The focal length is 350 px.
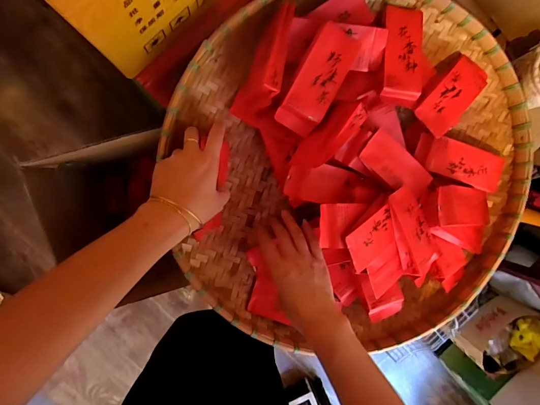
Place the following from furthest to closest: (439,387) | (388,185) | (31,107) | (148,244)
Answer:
(439,387)
(31,107)
(388,185)
(148,244)

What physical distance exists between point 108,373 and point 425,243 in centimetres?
111.0

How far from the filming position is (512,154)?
1.724 feet

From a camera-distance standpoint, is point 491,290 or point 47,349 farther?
point 491,290

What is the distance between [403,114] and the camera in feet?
1.78

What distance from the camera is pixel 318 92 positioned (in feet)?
1.47

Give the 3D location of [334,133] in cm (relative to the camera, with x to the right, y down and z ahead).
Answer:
(8.4, -9.0, 44.7)

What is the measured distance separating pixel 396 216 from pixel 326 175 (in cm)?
10.9

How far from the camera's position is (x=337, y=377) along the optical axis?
368 mm

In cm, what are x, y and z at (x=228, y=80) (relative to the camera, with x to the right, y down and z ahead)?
(-5.8, -17.2, 48.8)

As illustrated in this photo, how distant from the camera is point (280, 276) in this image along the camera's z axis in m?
0.42

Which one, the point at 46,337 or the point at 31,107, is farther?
the point at 31,107

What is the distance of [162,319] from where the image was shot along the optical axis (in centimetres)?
114.4

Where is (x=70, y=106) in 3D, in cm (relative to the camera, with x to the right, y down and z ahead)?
(-62.2, -29.9, 107.8)

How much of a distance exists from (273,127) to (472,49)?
0.32 meters

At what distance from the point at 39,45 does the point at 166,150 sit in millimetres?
965

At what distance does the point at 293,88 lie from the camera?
1.443ft

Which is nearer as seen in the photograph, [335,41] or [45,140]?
[335,41]

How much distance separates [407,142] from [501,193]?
0.17m

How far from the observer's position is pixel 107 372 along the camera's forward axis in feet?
3.70

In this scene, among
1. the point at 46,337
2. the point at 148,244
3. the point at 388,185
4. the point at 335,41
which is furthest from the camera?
the point at 388,185

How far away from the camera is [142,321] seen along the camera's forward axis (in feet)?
3.69

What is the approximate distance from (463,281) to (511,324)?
0.71m
